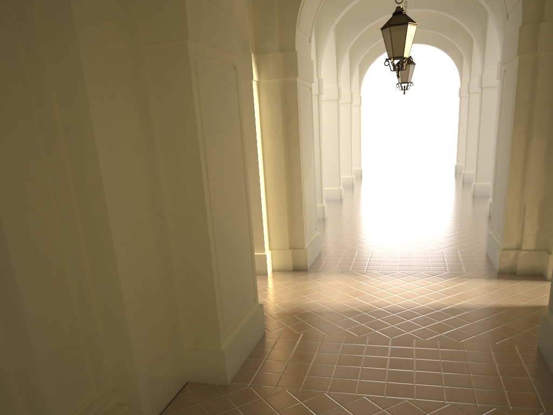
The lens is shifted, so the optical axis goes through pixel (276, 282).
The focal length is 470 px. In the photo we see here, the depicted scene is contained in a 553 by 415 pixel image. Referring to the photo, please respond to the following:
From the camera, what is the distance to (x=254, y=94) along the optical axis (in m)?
8.37

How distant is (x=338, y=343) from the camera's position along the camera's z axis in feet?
20.5

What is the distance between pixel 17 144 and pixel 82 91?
66cm

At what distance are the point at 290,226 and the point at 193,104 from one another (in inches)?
196

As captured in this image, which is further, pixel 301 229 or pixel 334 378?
pixel 301 229

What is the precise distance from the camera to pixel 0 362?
370 centimetres

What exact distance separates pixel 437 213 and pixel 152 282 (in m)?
11.5

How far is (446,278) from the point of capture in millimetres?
8470

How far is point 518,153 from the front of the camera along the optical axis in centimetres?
790

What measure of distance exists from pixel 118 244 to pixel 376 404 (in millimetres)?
2959

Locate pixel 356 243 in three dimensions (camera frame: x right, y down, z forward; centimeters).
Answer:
(192, -95, 1132)

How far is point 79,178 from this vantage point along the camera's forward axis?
3.96 meters

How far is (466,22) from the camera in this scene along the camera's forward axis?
15.1m

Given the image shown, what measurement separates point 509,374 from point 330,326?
2411 millimetres

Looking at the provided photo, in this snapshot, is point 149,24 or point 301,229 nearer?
point 149,24

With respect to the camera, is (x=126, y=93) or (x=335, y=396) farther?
(x=335, y=396)

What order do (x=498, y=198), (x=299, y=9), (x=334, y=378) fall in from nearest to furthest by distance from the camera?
1. (x=334, y=378)
2. (x=299, y=9)
3. (x=498, y=198)

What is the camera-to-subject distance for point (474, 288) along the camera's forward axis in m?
7.88

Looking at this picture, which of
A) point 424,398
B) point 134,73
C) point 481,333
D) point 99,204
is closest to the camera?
point 99,204

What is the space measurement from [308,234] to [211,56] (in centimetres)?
515

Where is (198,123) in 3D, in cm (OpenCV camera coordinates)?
(-76, -155, 461)

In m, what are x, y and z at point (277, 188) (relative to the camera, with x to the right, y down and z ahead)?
(0.03, -1.81, 9.07)

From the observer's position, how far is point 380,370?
548 centimetres
